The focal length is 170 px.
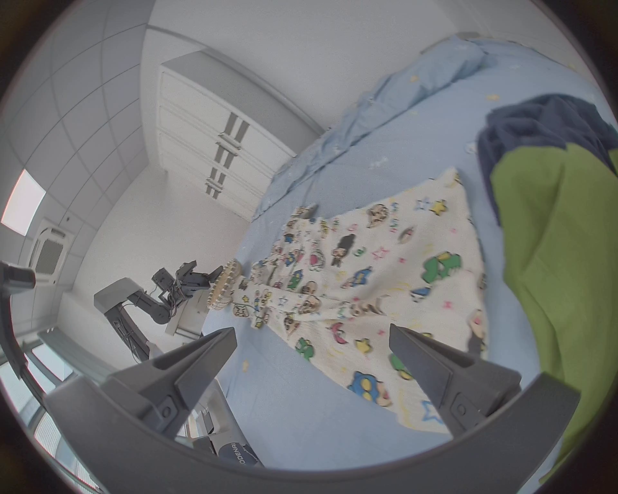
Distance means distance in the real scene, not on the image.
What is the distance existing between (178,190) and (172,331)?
110.22 inches

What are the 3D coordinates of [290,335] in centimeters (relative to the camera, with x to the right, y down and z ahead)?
(-3.4, 16.4, 28.9)

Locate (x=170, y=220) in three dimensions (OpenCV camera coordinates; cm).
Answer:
(-278.7, -55.4, 276.1)

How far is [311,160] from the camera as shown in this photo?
71.9 cm

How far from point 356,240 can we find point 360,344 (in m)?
0.173

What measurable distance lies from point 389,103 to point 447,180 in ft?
1.434

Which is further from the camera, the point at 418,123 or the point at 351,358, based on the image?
the point at 418,123

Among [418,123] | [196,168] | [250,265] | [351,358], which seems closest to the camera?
[351,358]

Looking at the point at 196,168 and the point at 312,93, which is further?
the point at 196,168

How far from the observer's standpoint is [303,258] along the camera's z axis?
402mm

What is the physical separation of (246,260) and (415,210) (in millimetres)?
822

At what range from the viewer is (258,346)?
0.360 m

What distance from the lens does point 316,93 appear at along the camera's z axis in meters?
1.165

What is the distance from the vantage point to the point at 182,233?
2875 millimetres

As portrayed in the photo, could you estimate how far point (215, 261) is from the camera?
10.574 ft

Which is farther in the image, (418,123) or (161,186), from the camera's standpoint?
(161,186)

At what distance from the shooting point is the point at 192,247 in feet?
9.781

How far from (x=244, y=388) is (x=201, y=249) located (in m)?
3.462

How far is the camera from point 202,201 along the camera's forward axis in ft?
9.583

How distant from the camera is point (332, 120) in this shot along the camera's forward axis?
1.361m

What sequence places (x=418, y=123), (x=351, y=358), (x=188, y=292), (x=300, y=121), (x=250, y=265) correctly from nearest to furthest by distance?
1. (x=351, y=358)
2. (x=418, y=123)
3. (x=188, y=292)
4. (x=250, y=265)
5. (x=300, y=121)

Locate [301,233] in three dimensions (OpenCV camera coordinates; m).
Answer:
(-0.020, -0.039, 0.471)

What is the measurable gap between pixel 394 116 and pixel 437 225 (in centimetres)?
46.2
